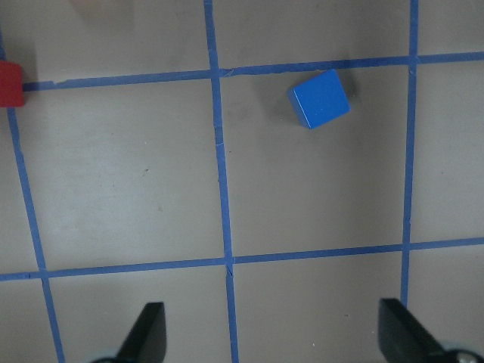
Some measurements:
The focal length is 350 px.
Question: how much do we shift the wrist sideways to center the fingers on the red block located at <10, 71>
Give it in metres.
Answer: left by 0.270 metres

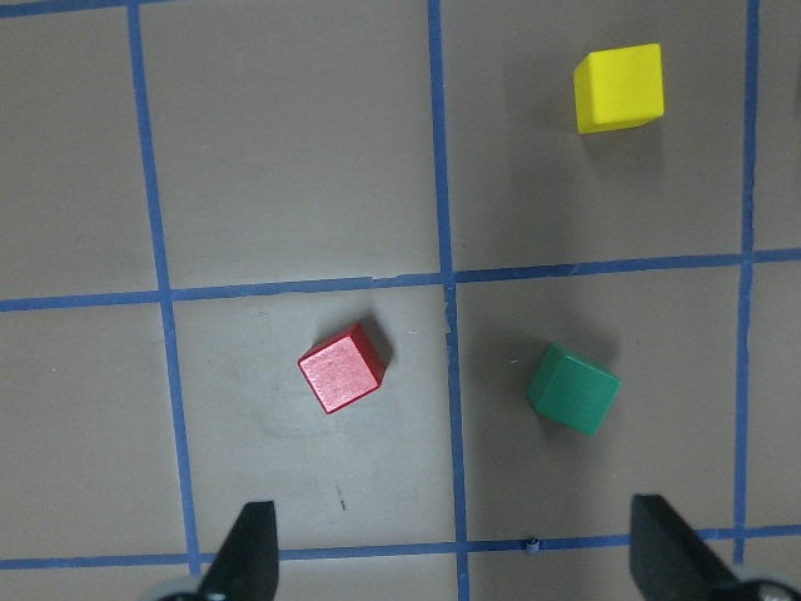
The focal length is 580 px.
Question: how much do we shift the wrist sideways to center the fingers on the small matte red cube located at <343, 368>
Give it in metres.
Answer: left by 0.060 metres

